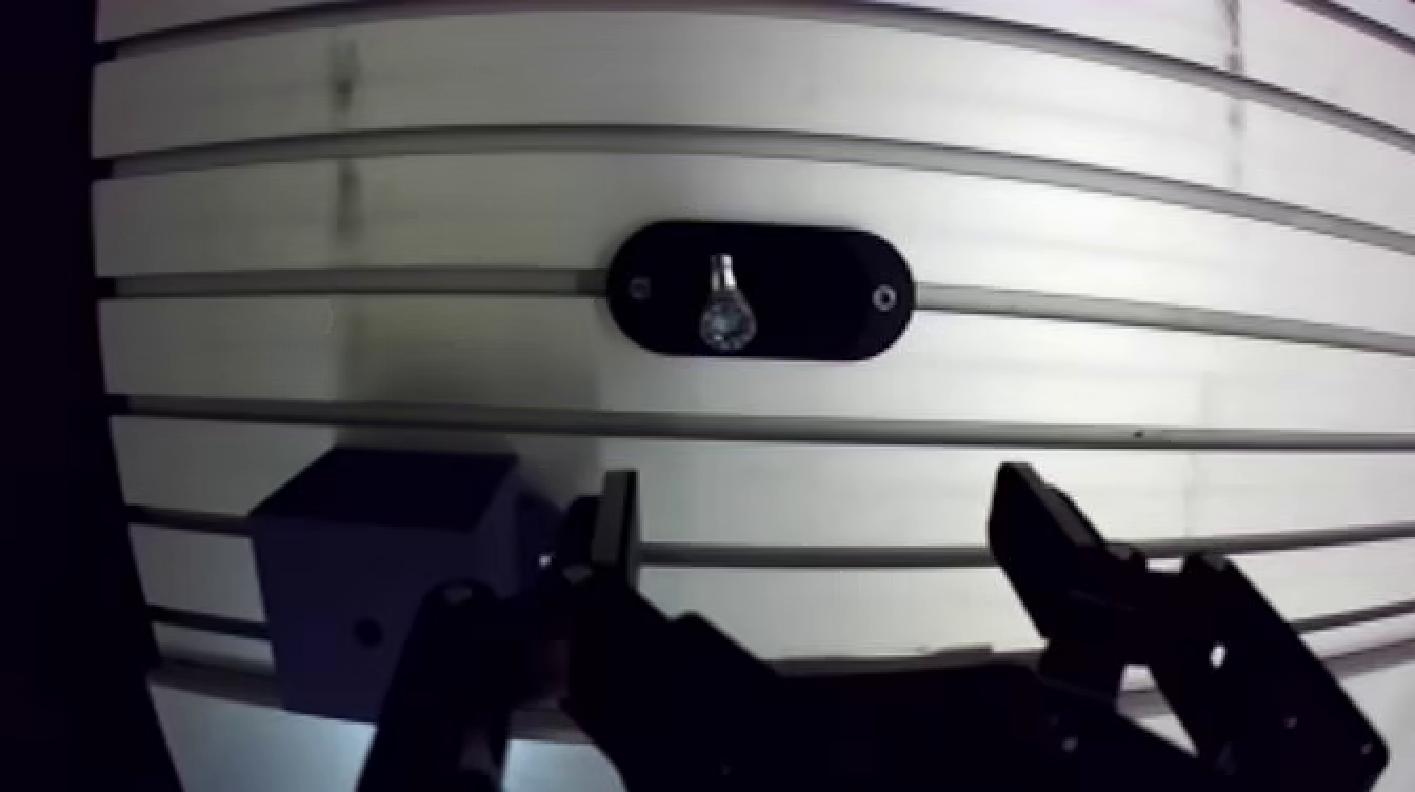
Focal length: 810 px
Prompt: Determine the physical width of the black oval holder plate.
Response: 4.4 centimeters

Prompt: Please, the length of the black oval holder plate?
Response: 10.4 centimeters

